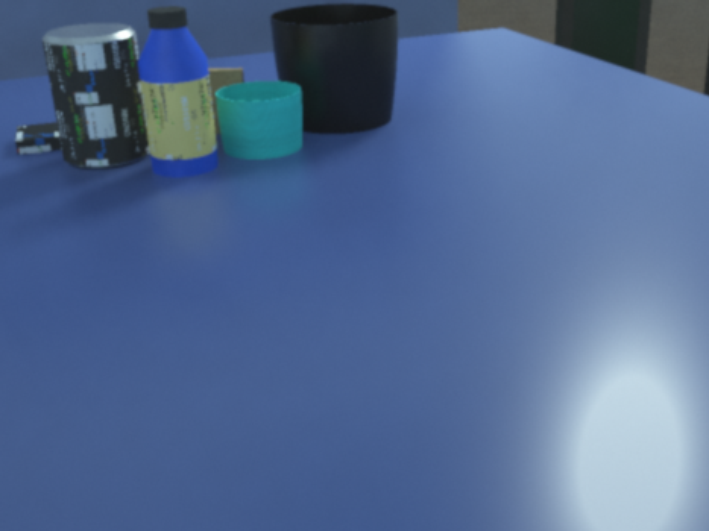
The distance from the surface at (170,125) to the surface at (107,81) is 7 centimetres.
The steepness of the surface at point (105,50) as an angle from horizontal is 90°.
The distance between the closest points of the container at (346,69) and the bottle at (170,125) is 10 centimetres.
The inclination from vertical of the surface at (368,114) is 8°.
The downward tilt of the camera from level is 24°.
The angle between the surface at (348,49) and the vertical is 2°.
